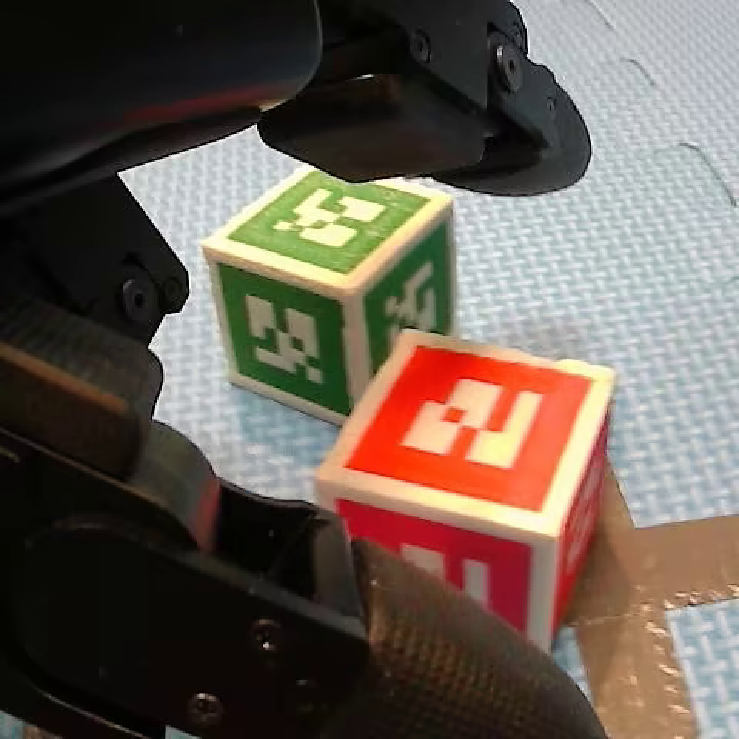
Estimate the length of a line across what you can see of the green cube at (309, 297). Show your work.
True size ≈ 4.4 cm
Endpoints: (214, 297), (454, 297)
Apparent size = 454 - 214 = 240 px
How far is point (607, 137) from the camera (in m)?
0.269
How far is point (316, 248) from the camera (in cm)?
17.3
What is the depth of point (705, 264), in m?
0.225
